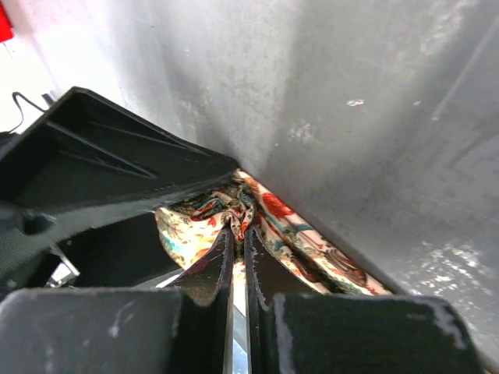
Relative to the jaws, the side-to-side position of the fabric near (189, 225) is 2.3 centimeters left.
